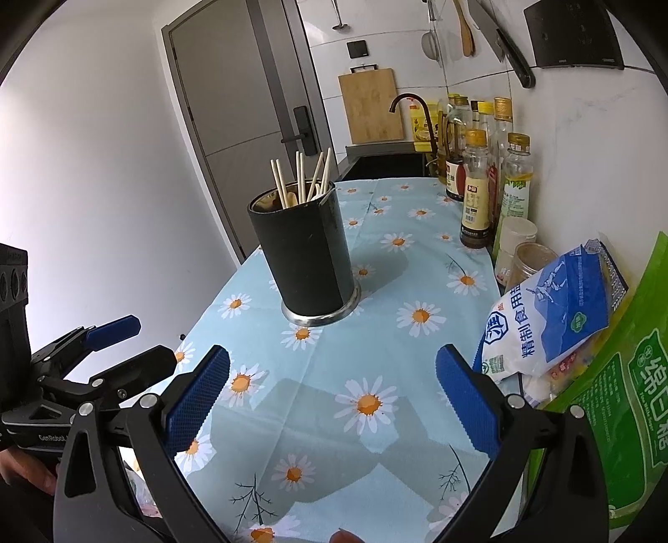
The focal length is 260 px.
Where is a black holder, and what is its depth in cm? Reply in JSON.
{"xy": [302, 240], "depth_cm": 27.0}
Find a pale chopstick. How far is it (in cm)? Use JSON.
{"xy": [279, 185], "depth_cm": 32.2}
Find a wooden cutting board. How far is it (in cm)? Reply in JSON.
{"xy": [370, 91], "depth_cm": 94.2}
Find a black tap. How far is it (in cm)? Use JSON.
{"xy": [407, 95], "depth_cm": 78.5}
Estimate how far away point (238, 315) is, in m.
0.388
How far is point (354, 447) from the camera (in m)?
0.201
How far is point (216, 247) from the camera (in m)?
1.749
